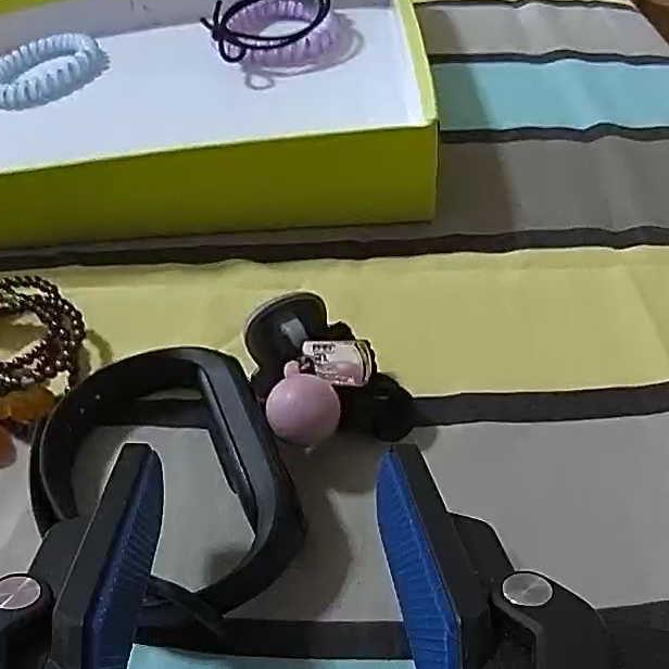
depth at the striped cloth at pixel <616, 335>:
15.0 centimeters.
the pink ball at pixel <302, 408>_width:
1.5 centimeters.
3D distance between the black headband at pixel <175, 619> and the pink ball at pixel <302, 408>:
4.9 centimeters.
